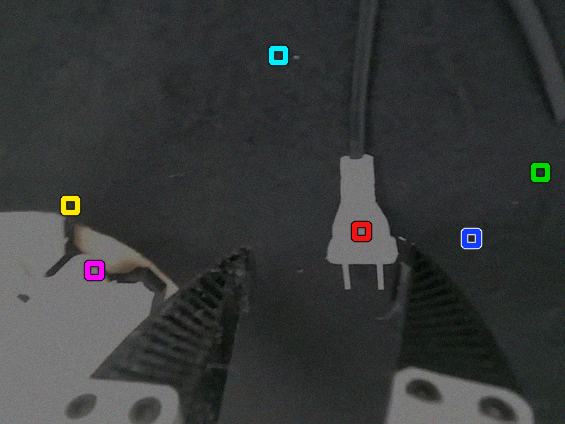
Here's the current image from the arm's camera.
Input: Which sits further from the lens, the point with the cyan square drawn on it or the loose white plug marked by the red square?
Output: the loose white plug marked by the red square
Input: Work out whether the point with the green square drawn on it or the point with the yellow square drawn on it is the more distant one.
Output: the point with the yellow square drawn on it
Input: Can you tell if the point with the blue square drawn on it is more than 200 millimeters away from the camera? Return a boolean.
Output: false
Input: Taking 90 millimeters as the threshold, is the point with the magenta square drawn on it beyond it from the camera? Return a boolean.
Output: true
